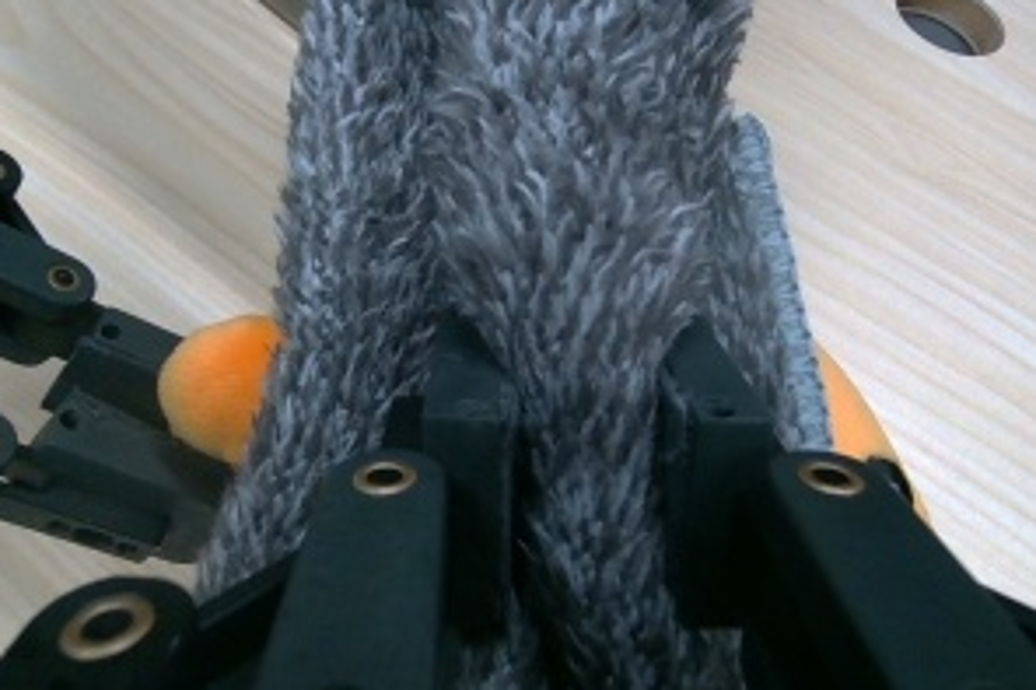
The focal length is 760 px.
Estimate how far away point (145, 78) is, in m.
0.260
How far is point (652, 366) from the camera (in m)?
0.080
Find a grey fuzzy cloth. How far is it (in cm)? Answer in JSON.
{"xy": [530, 190], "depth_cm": 8.1}
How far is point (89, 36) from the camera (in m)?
0.266
